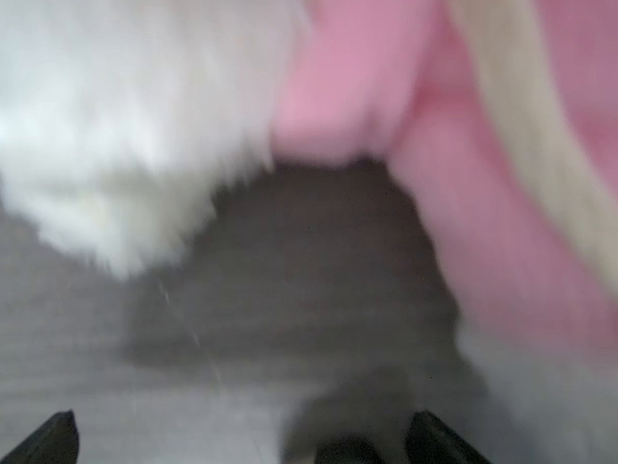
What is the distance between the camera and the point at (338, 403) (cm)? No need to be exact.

roughly 11 centimeters

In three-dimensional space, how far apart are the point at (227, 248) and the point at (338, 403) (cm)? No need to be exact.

roughly 6 centimeters

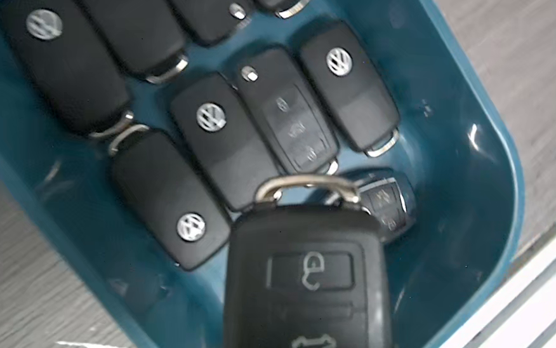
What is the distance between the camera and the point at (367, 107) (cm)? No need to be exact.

roughly 22 centimeters

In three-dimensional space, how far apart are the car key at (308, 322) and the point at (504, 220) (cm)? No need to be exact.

roughly 13 centimeters

